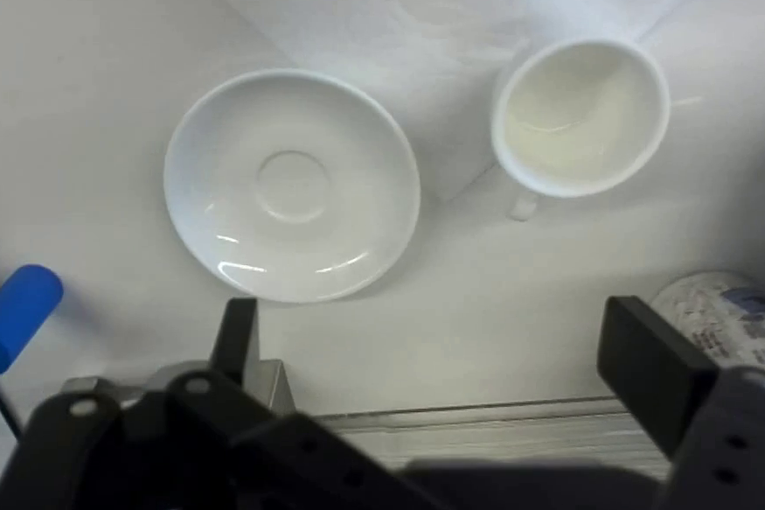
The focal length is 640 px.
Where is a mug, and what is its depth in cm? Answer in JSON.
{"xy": [581, 119], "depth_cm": 29.2}
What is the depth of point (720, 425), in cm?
9.5
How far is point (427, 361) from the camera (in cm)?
37.2
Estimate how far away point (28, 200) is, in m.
0.339
